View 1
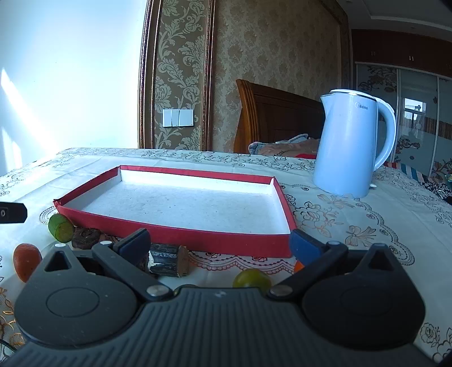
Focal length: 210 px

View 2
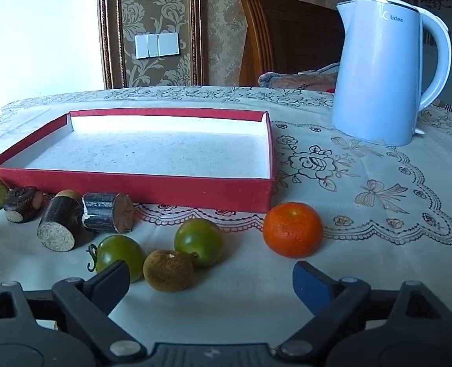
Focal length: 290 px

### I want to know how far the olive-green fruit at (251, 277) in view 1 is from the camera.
0.159m

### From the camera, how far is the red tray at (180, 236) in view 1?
0.216m

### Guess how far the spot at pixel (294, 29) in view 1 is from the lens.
1.478m

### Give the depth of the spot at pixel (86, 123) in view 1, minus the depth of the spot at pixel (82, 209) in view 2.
0.599m

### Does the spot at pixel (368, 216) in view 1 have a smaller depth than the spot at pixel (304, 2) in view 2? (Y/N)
Y

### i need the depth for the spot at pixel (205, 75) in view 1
1.060m

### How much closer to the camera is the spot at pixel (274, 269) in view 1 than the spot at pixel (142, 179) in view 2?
0.036m

